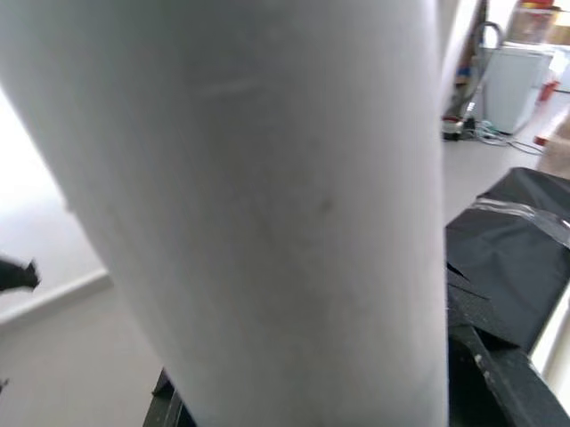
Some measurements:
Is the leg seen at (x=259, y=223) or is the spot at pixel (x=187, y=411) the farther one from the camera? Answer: The spot at pixel (x=187, y=411), it's more distant.
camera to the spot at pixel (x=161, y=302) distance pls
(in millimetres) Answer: Approximately 59mm.
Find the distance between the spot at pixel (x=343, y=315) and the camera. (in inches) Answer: Close to 2.2in.
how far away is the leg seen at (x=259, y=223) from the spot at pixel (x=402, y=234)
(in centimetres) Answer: approx 2.2cm
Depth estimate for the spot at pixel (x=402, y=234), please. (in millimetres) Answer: 55mm.
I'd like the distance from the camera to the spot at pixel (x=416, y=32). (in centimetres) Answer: Roughly 4.8cm from the viewpoint.
